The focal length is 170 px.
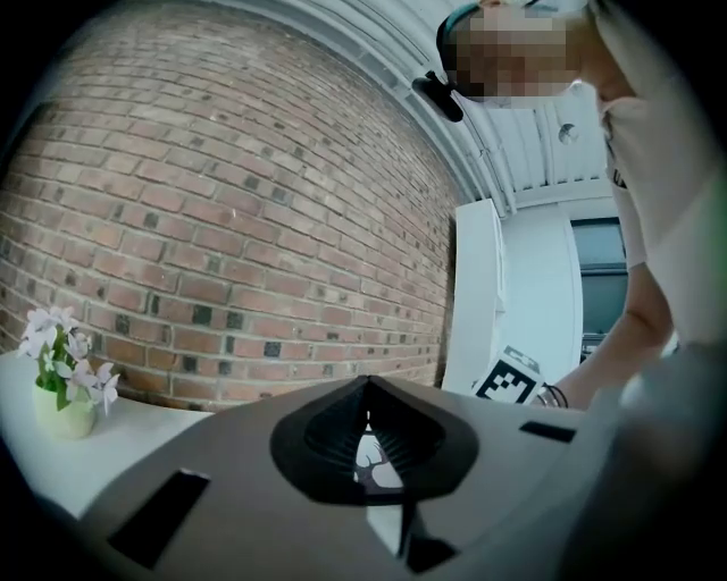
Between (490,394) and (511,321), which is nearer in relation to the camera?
(490,394)

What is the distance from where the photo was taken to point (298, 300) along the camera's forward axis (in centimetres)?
44.7

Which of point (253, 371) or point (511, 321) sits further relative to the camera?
point (511, 321)

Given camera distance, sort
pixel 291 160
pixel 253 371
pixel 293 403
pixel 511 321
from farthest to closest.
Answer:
1. pixel 511 321
2. pixel 291 160
3. pixel 253 371
4. pixel 293 403

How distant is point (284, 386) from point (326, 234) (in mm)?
459

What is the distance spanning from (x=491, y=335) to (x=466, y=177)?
1.657 m

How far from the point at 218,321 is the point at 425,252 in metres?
0.913

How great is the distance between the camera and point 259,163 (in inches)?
14.31

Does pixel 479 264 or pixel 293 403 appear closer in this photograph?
pixel 293 403

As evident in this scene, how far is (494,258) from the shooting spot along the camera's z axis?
0.834 metres

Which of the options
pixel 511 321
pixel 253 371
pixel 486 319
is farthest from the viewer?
pixel 511 321

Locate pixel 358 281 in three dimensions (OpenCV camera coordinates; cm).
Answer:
(-1.5, -3.1, 58.3)

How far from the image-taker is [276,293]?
0.410 metres

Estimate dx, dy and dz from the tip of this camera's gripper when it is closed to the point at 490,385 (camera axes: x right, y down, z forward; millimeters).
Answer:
(138, 55, 45)

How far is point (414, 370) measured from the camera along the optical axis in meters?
0.805

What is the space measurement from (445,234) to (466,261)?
0.797ft

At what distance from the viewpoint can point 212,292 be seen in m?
0.313

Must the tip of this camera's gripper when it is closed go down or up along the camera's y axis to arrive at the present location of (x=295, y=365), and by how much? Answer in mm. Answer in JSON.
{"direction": "down", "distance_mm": 155}

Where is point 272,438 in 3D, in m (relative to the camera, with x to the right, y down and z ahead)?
(-0.030, 0.049, 0.042)

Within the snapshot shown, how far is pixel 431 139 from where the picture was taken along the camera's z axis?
1097 mm

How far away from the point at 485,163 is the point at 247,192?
1849mm

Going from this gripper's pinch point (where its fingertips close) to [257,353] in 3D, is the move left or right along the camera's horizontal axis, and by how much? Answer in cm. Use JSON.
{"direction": "left", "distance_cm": 27.0}

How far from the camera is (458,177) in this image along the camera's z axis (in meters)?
1.436

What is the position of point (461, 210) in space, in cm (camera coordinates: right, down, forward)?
(69.8, -56.9, 104.0)

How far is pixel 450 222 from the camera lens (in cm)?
114.4

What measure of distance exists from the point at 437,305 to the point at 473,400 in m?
0.974

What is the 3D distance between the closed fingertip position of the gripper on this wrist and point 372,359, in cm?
55.0
